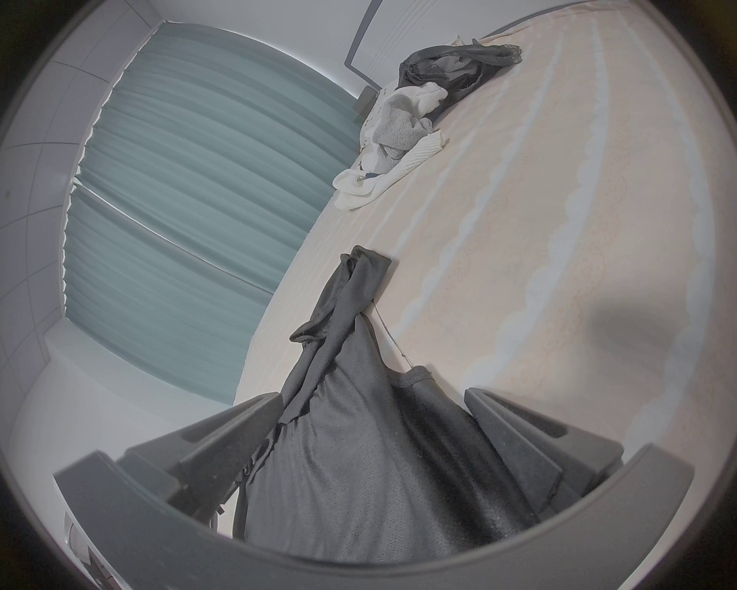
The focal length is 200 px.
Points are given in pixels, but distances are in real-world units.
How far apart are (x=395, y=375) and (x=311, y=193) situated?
157.2 cm

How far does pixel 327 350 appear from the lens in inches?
8.29

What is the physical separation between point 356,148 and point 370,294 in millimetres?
1650

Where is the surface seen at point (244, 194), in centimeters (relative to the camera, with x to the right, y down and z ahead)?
(-91.4, -74.6, 122.7)

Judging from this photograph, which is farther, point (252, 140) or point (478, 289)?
point (252, 140)

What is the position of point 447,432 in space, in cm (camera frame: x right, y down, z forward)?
(3.9, 6.8, 8.3)

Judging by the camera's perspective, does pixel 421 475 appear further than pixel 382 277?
No

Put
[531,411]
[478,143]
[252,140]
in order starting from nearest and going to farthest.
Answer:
[531,411], [478,143], [252,140]

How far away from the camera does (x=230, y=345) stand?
166.4 cm

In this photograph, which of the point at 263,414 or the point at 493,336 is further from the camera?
the point at 493,336

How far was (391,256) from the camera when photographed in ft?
0.727

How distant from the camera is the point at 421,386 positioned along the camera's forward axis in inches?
4.19

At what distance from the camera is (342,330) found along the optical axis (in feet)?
0.667

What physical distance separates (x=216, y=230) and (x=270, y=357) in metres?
1.333

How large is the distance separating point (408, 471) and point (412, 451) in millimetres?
10

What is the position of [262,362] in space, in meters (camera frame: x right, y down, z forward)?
(-0.342, 0.218, 0.582)

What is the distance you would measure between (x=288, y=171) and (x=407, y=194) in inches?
56.10

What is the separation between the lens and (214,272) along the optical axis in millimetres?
1369

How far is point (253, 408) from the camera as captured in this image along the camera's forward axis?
6.6 cm

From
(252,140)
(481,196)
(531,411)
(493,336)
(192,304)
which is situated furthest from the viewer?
(192,304)

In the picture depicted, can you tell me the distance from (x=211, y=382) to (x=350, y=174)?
2489 millimetres

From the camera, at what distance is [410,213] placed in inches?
9.01

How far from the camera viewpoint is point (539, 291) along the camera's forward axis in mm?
81
